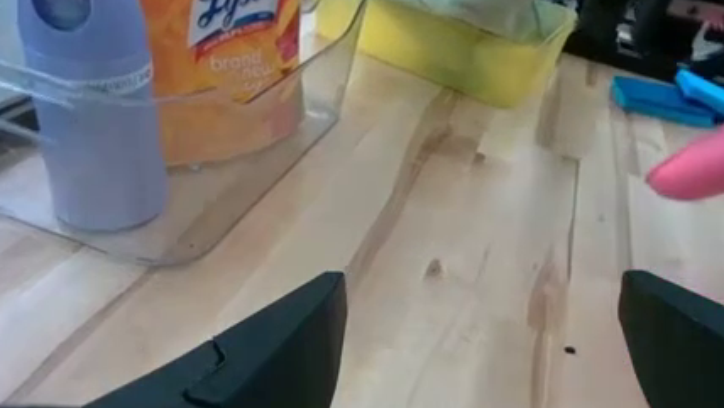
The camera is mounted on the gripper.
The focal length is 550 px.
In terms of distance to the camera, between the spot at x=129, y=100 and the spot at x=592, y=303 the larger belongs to the spot at x=592, y=303.
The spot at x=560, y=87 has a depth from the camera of 58.9 centimetres.
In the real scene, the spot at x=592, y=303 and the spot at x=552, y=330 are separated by 4.1 centimetres, point to point.
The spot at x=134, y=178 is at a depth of 30.9 centimetres.
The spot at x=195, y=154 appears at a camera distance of 37.4 centimetres.
